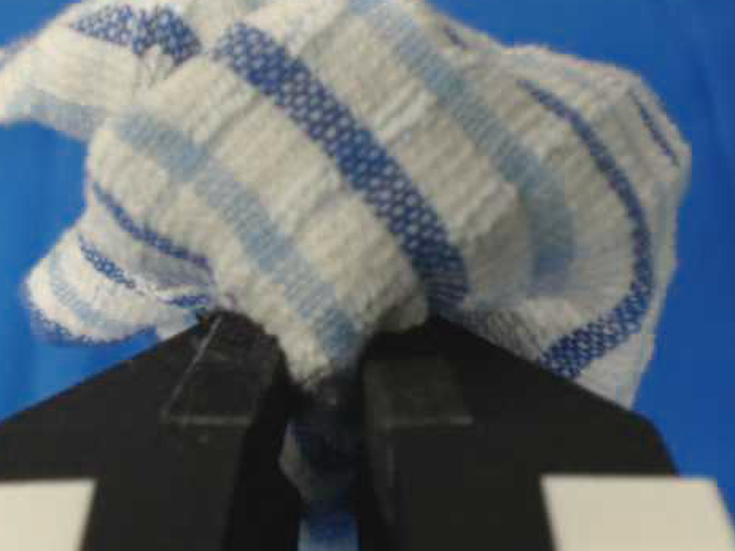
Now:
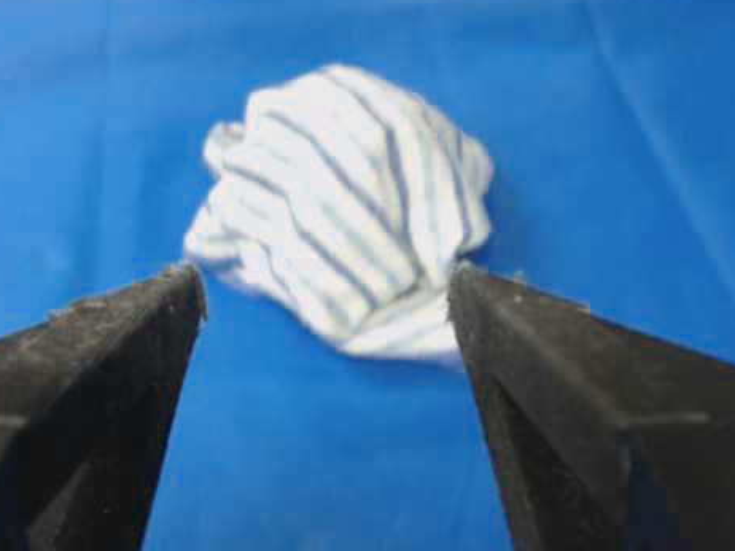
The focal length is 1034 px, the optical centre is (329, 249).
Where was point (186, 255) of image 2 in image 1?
hidden
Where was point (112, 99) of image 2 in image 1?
[65, 198]
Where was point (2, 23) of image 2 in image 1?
out of view
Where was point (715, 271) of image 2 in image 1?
out of view
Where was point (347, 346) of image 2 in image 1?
out of view
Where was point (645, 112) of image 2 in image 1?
out of view
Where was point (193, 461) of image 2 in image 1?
out of view
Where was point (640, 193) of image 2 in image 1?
out of view
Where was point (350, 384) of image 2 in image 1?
out of view
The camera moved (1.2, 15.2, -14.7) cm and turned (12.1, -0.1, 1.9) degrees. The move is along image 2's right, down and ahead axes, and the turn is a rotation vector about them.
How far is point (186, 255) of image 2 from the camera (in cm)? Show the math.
Same point in image 1: hidden, so can't triangulate
Depth by eye: about 45.8 cm
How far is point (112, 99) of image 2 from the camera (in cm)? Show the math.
Same point in image 1: (65, 198)
Lens distortion: small
With the camera's turn undone = (65, 198) rotated by (-12.1, 0.1, -1.9) degrees = (66, 427)
Disparity in y = 427 - 99 = 328 px
Pixels from centre = 427 - 249 = 178 px
Depth = (focal length * move down - pixels from centre * move ahead) / disparity = (1034 * 15.2 - 178 * (-14.7)) / 328 = (15716.8 - (-2616.6)) / 328 = 18333.4 / 328 = 55.9 cm
